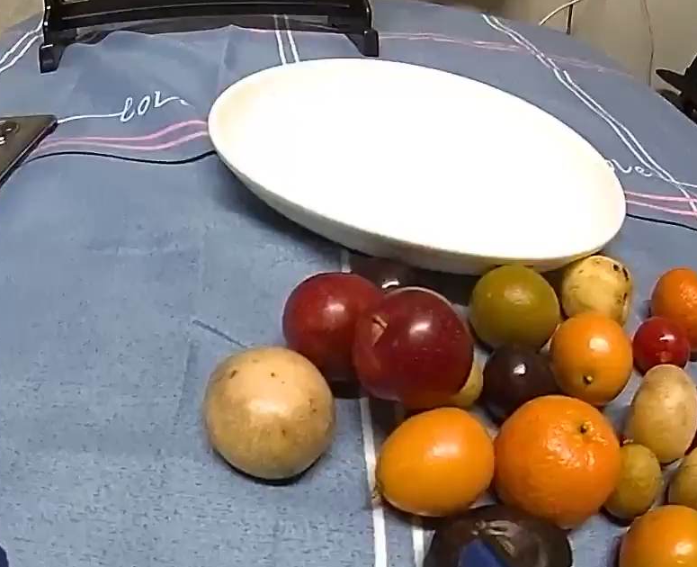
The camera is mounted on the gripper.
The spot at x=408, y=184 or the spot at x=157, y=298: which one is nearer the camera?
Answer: spot at x=157, y=298
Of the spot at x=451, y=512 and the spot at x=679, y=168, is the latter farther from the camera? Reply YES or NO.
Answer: YES
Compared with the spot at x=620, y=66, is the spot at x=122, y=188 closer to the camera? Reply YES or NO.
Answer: YES
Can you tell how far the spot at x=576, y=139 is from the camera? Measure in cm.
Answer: 36.7
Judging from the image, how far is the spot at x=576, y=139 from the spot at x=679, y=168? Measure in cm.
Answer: 17.3
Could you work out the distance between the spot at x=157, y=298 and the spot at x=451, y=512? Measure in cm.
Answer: 15.0
